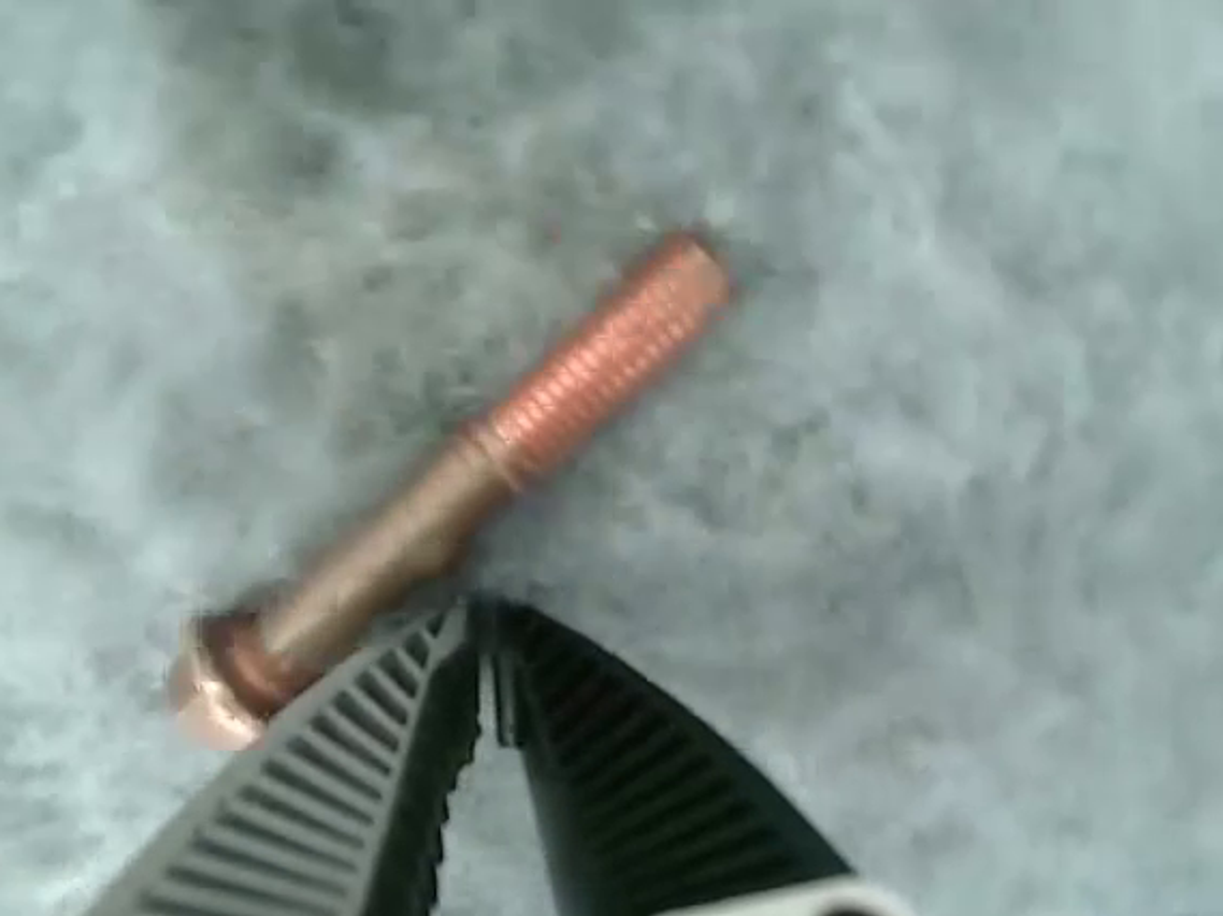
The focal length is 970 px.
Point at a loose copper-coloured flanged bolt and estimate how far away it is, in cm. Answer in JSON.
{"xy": [461, 478], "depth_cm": 10.5}
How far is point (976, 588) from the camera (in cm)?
11.8
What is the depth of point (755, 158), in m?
0.10
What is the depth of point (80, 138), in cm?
9.2
